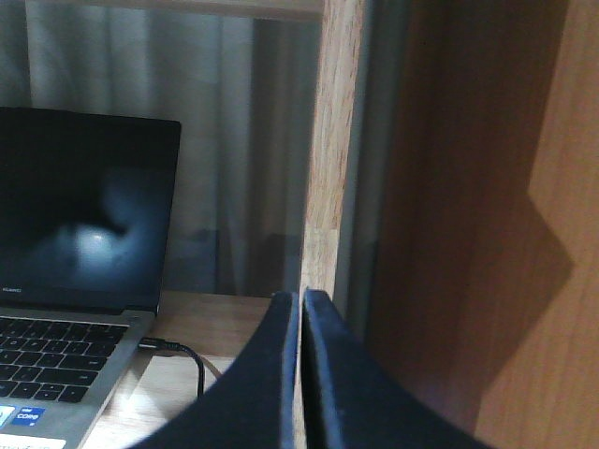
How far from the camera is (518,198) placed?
1.209 ft

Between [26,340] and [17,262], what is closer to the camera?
[26,340]

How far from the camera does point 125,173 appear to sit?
1.738 feet

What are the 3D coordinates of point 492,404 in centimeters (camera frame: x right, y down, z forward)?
(16.2, 16.4, 39.1)

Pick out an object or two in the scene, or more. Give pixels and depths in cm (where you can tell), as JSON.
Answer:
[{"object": "laptop", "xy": [75, 215], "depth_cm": 52.0}, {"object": "cable", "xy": [193, 354]}]

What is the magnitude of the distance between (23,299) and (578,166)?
527 mm

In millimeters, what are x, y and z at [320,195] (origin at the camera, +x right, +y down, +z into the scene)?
(11, -7, 241)

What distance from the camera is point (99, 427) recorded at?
0.345m

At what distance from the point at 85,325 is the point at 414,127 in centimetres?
44.6

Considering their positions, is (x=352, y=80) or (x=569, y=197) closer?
(x=352, y=80)

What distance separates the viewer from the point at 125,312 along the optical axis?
0.487 m

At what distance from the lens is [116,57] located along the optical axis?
59.9 centimetres

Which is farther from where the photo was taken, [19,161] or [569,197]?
[19,161]

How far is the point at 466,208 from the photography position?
17.94 inches

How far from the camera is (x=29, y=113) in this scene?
1.818 ft

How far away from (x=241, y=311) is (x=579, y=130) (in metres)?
0.371

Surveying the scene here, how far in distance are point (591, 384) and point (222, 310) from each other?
0.357m

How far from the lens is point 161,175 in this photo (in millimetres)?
529
